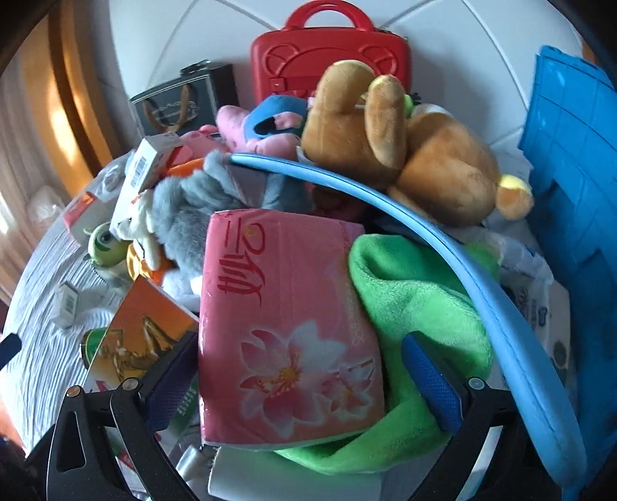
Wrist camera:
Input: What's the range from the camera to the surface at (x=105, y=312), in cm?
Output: I'd estimate 21.3 cm.
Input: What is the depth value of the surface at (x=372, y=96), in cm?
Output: 11.6 cm, roughly.
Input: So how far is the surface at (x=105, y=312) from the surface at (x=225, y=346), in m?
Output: Best guess: 0.248 m.
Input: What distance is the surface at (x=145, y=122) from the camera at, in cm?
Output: The camera is 45.8 cm from the surface at (x=145, y=122).
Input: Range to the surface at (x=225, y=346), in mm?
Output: The camera is 89 mm from the surface at (x=225, y=346).
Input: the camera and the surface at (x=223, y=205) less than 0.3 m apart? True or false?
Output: True
